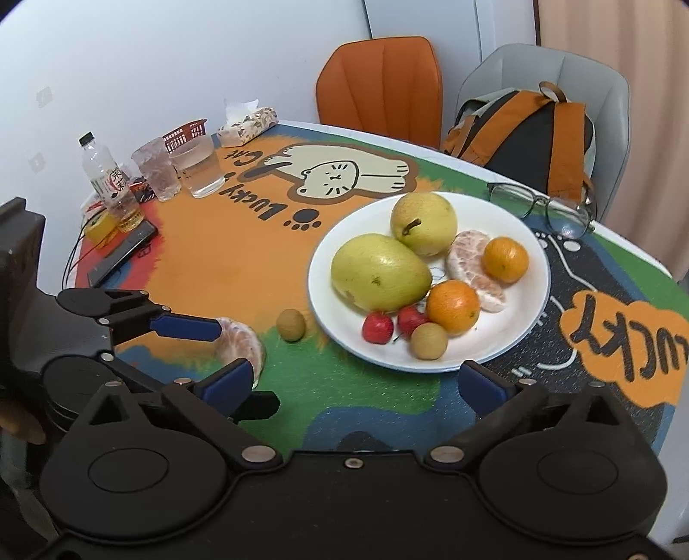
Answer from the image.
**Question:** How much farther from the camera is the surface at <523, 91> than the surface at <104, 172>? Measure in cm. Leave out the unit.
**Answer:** 12.3

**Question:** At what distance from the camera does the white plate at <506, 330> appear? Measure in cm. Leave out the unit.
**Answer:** 21.8

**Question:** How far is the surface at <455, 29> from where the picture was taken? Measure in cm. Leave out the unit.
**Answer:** 75.8

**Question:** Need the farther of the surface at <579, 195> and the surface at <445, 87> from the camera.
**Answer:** surface at <445, 87>

